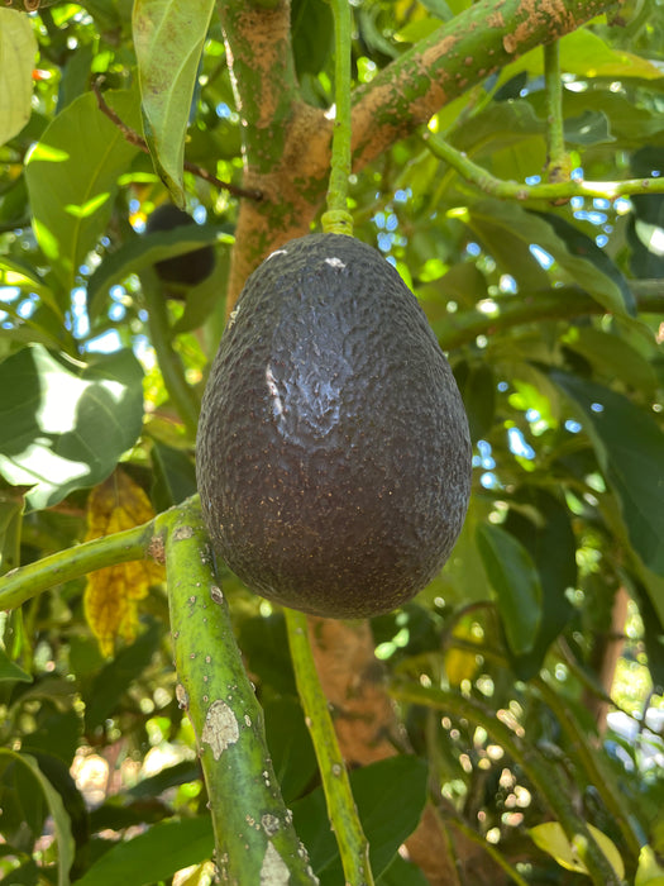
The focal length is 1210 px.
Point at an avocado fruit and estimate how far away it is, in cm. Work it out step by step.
Position in the image: (333, 436)
Edges: (318, 234), (344, 618)
Span in pixels = sqrt((344 - 318)^2 + (618 - 234)^2) = 385 px
True span ≈ 12.0 cm
Depth = focal length * true span / span in pixels = 1210 * 12.0 / 385 = 37.7 cm
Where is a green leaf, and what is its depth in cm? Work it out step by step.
Position in the image: (79, 179)
Edges: (63, 305), (106, 93)
Span in pixels = sqrt((106 - 63)^2 + (305 - 93)^2) = 216 px
True span ≈ 9.5 cm
Depth = focal length * true span / span in pixels = 1210 * 9.5 / 216 = 53.2 cm
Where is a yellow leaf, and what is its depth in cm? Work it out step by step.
Position in the image: (119, 577)
Edges: (111, 653), (120, 471)
Span in pixels = sqrt((120 - 111)^2 + (653 - 471)^2) = 182 px
True span ≈ 8.5 cm
Depth = focal length * true span / span in pixels = 1210 * 8.5 / 182 = 56.5 cm
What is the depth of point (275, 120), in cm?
46.9
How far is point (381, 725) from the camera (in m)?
0.61
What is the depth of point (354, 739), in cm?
60.5
